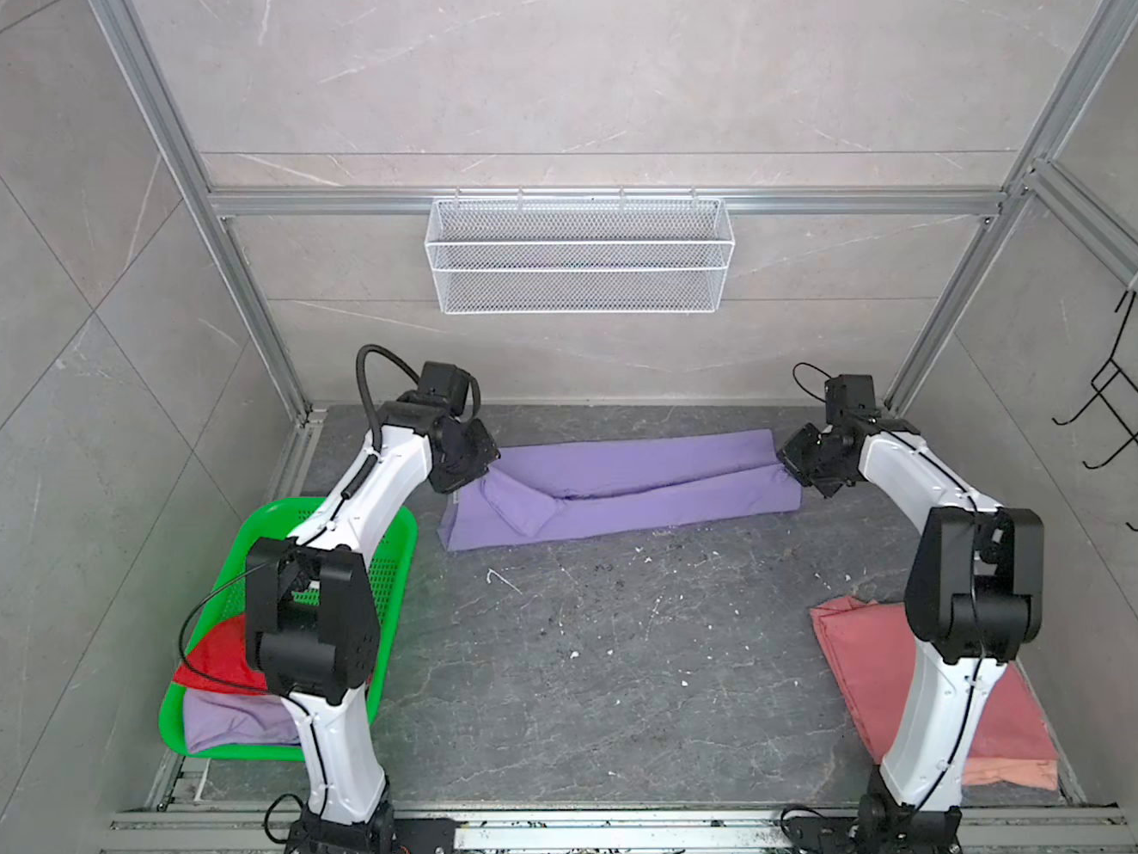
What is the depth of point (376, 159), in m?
0.90
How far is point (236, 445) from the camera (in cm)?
100.8
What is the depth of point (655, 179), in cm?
92.4
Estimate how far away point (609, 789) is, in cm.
80.3
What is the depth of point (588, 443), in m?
1.16
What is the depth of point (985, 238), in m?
0.97
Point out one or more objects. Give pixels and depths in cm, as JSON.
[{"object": "white wire mesh shelf", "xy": [675, 261], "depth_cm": 89.8}]
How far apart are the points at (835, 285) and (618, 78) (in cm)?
50.2
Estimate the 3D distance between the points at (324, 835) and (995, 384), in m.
1.13
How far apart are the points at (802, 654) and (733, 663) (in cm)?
10.5
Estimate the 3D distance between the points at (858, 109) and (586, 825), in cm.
100.2
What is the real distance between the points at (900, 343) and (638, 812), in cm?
92.1
